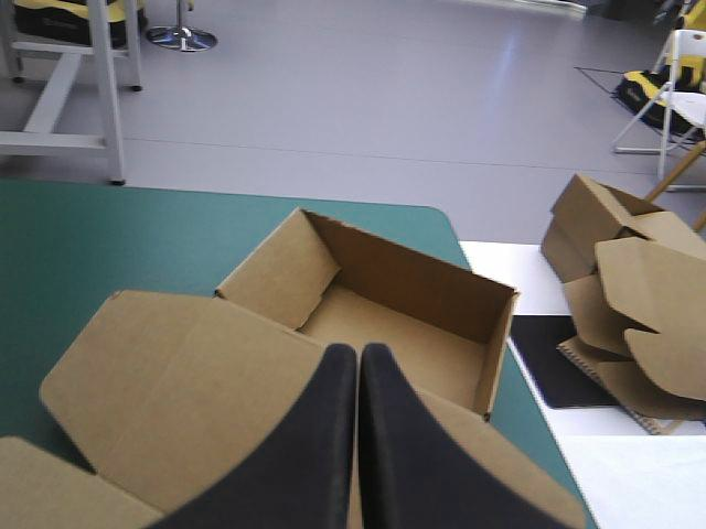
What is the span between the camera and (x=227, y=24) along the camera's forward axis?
3.842 metres

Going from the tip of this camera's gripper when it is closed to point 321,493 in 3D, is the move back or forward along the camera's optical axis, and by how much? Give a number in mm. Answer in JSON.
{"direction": "back", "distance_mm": 56}

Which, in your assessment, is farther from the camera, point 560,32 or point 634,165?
point 560,32

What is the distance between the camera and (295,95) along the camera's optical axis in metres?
3.108

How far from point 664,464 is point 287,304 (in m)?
0.455

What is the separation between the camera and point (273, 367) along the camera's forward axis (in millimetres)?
416

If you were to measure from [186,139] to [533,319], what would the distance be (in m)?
2.071

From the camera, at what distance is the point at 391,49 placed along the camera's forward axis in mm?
4051

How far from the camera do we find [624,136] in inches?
137.91

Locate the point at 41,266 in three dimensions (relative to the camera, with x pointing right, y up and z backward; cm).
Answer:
(-37.8, -3.3, -66.9)

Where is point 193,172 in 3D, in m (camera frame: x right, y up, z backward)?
(-0.668, 0.282, -2.310)

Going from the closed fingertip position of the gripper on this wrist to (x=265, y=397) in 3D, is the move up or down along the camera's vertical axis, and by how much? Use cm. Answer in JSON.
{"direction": "down", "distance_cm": 8.6}

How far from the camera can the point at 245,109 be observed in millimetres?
2862

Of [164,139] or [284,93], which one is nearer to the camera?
[164,139]

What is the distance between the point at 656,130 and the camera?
3.659m

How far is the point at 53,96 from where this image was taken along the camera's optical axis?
240.6cm

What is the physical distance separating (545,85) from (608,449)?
3.817 m

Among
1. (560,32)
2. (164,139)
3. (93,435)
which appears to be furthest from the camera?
(560,32)

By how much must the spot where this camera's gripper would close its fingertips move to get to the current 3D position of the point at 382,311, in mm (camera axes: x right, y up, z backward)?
(38, -61, -575)

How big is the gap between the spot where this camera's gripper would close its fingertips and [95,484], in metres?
0.385

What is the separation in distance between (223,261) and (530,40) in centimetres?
483.9

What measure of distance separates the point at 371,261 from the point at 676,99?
124.34 inches

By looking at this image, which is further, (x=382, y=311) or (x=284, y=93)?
(x=284, y=93)

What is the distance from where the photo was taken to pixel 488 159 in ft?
9.485

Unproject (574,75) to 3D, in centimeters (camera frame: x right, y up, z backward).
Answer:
(173.7, 127.9, -429.1)

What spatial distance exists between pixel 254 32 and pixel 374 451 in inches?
160.20

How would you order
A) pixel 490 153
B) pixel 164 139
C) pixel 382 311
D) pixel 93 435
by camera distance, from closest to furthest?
pixel 93 435, pixel 382 311, pixel 164 139, pixel 490 153
